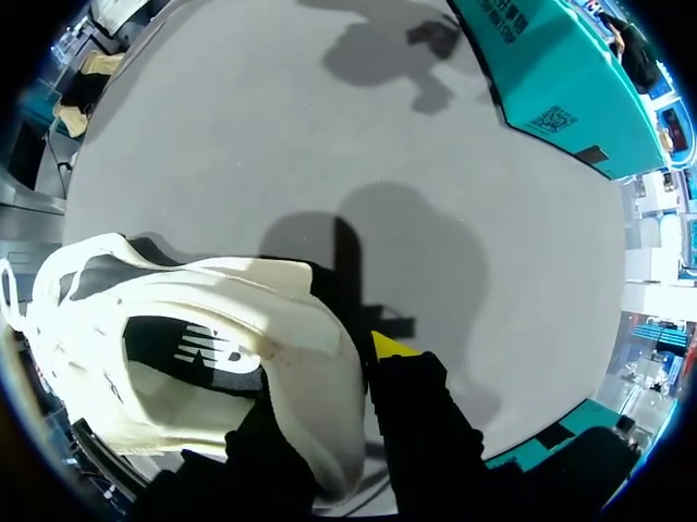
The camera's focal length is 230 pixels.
the spot at pixel (x=243, y=86) depth ... 155 millimeters
the spot at pixel (x=240, y=193) range from camera ... 155 millimeters
sensor-to-spot at pixel (x=393, y=173) distance ... 161 millimeters
true distance the spot at pixel (x=240, y=193) to the spot at pixel (x=365, y=121) ... 111 millimeters
the spot at pixel (x=504, y=88) ↔ the spot at pixel (x=393, y=173) distance ... 168 millimeters
